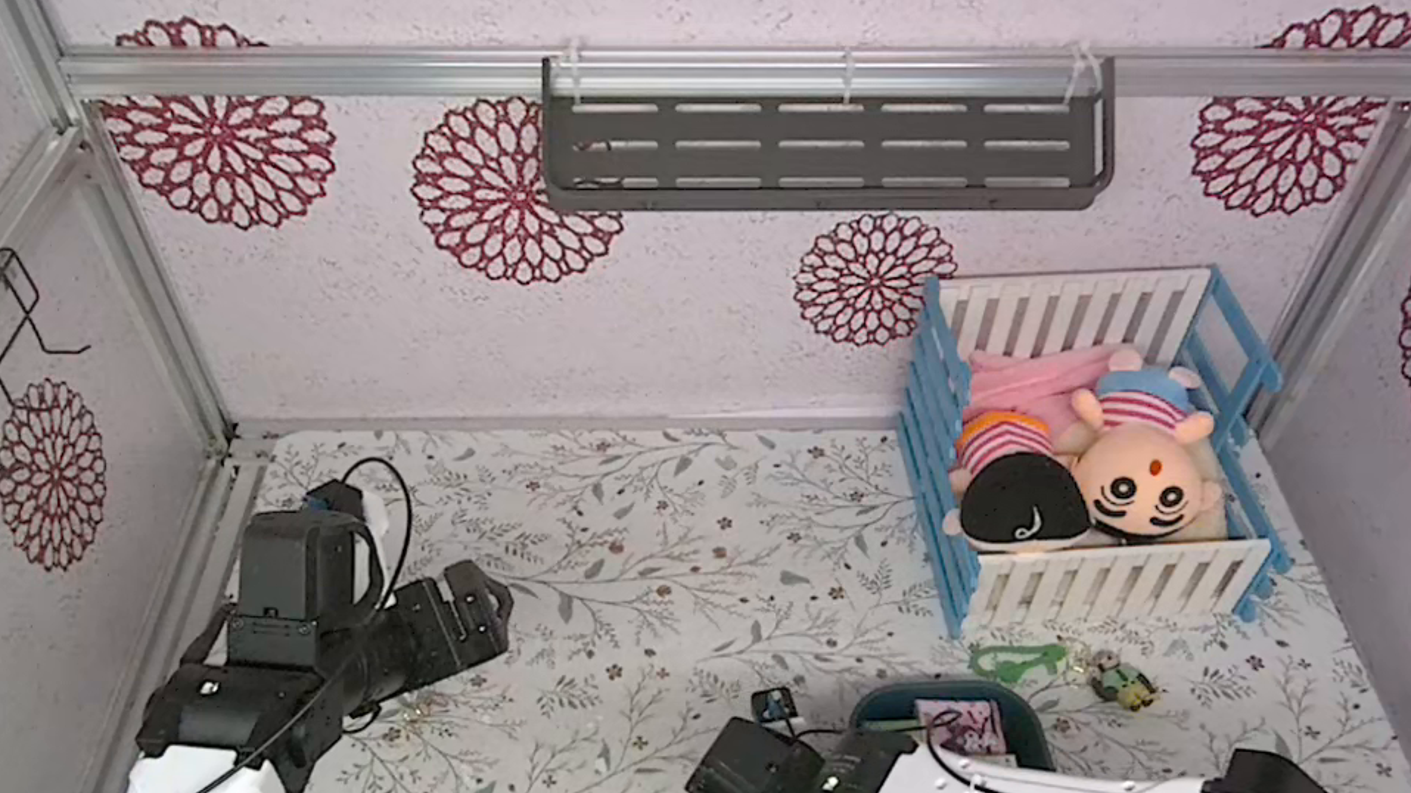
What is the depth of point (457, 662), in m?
0.703
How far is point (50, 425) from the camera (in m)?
0.973
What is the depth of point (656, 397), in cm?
126.4
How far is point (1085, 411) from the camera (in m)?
1.073
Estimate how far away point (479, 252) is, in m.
1.121
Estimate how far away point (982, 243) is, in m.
1.121
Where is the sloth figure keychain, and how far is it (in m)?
(1127, 686), 1.009 m
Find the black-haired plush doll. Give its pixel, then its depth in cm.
(1029, 494), 100.4 cm
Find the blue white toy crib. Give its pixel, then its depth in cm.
(1192, 317), 112.3 cm
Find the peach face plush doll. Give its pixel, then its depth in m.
(1137, 438), 1.042 m
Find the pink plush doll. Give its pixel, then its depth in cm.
(1025, 398), 113.9 cm
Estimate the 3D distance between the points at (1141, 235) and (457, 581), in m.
0.797
